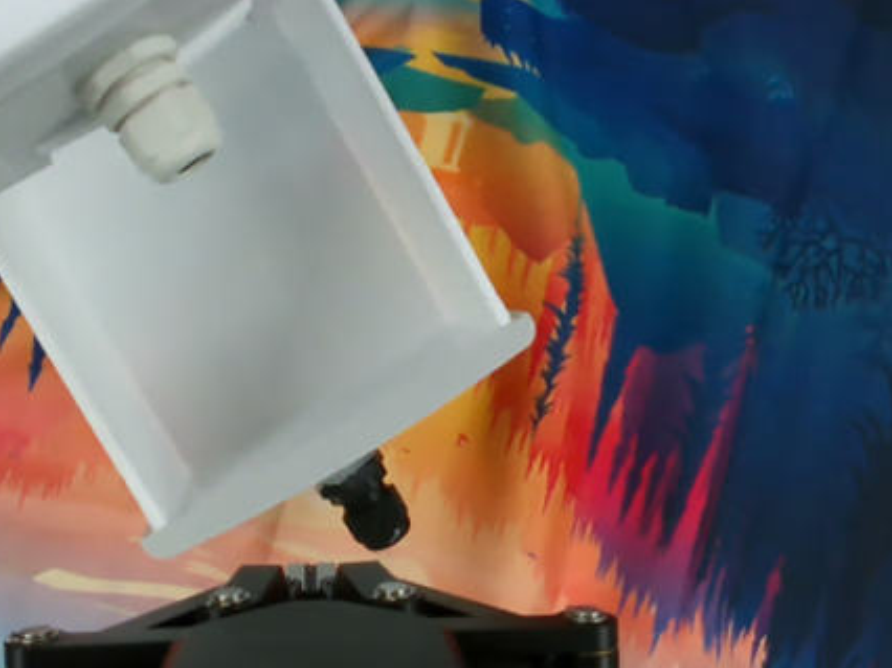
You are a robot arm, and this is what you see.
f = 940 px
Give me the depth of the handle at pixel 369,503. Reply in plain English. Close to 36.7 cm.
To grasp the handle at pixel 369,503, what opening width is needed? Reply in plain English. About 2.4 cm across.
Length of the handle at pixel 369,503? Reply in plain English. About 3.8 cm, I think.
